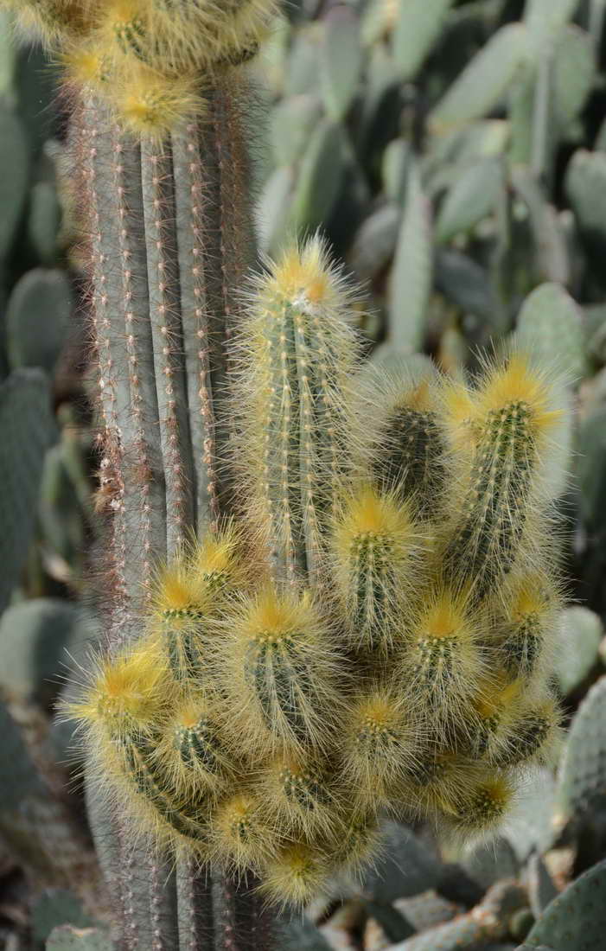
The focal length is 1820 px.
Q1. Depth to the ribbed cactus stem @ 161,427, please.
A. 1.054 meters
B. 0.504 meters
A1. A. 1.054 meters

